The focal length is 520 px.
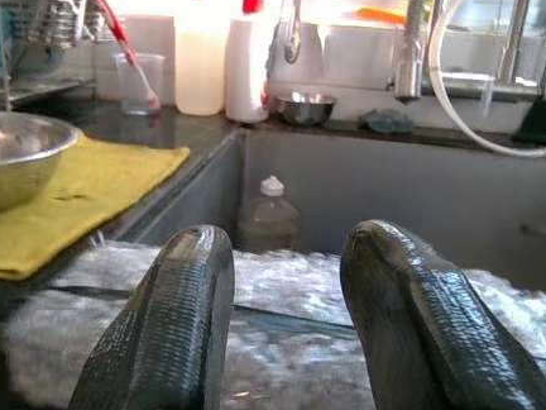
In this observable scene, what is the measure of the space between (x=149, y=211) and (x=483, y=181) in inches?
18.39

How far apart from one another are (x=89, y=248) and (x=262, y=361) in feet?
0.481

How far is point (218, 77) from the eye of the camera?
2.237 feet

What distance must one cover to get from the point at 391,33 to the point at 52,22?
422mm

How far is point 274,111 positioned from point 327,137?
0.088m

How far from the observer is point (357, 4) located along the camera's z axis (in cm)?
73.9

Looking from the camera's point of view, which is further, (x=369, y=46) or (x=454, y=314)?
(x=369, y=46)

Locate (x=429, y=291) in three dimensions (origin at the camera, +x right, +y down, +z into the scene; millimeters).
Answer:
(22, 12, 71)

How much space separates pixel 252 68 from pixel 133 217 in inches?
14.15

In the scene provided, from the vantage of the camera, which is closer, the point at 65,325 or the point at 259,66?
the point at 65,325

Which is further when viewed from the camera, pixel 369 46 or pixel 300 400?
pixel 369 46

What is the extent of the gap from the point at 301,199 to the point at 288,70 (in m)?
0.182

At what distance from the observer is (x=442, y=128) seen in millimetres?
685

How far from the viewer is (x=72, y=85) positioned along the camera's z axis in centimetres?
70.8

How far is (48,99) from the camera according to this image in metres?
0.685

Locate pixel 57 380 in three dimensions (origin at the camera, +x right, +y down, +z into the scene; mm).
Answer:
(-93, 75, 214)

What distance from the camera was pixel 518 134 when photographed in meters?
0.689

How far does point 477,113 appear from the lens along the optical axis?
2.049 ft

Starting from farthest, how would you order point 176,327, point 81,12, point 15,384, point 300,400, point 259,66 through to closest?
point 259,66, point 81,12, point 15,384, point 300,400, point 176,327

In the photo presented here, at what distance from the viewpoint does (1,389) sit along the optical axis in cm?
23.5

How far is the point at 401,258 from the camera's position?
80 mm

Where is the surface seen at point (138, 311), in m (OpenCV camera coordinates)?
(-0.018, 0.014, 0.068)

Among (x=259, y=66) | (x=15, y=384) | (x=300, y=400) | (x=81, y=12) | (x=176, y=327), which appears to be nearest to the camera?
(x=176, y=327)
